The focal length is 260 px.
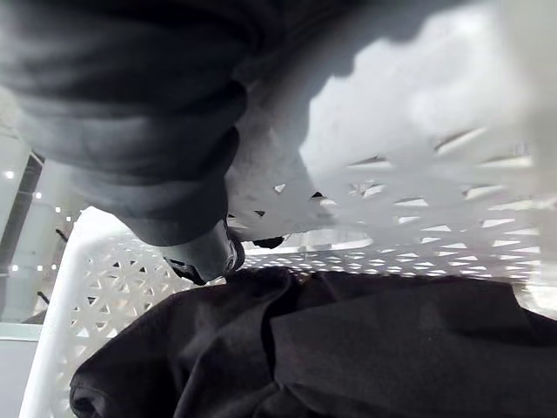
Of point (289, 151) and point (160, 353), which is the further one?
point (160, 353)

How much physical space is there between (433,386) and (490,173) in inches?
3.87

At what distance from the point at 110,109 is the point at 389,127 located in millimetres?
56

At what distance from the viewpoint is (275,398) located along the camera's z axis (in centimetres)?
12.3

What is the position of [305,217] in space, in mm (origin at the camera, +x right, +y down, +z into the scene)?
(13, -1, 96)

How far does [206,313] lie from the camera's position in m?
0.158

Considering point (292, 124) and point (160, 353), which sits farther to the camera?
point (160, 353)

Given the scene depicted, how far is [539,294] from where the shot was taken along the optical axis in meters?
0.130

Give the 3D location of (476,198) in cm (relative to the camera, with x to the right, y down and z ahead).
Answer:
(6.1, -0.6, 7.7)

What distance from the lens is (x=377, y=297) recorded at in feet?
0.483

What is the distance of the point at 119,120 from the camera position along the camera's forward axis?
0.043 meters

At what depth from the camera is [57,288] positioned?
6.30 inches

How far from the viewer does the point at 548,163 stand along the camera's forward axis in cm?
6.1

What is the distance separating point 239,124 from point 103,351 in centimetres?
15.4

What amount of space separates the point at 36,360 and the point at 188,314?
3.65 inches

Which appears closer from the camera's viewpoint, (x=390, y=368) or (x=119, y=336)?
(x=390, y=368)

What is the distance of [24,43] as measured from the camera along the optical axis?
1.36 inches
